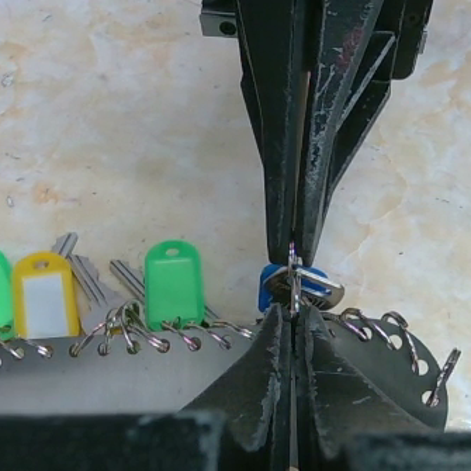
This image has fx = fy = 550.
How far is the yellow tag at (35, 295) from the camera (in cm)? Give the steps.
Actual span ≈ 2.1 cm
Opposite edges: (14, 297), (73, 293)
Apparent span = √((73 − 14)² + (297 − 293)²) = 59 px
Depth = focal length × actual span ÷ apparent span = 550 × 2.1 ÷ 59 = 19.6 cm
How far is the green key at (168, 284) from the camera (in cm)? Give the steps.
Actual span ≈ 2.1 cm
Opposite edges: (145, 286), (201, 282)
Apparent span = √((201 − 145)² + (286 − 282)²) = 56 px
Depth = focal length × actual span ÷ apparent span = 550 × 2.1 ÷ 56 = 20.6 cm
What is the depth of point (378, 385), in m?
0.143
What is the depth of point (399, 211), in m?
0.247
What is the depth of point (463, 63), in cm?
31.1
